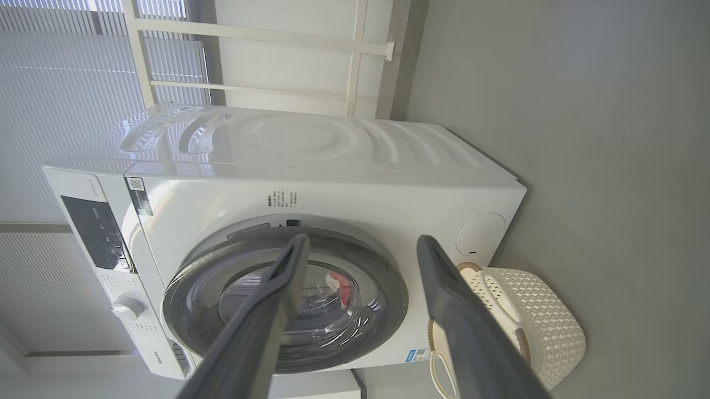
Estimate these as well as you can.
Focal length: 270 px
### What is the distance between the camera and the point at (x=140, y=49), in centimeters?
83.2 cm

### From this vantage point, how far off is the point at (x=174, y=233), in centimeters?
40.7 cm

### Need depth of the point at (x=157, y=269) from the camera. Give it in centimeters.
44.2 cm

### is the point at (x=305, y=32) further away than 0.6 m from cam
Yes

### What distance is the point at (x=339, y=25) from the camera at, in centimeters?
100.9 cm

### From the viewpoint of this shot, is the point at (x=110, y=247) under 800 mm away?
Yes

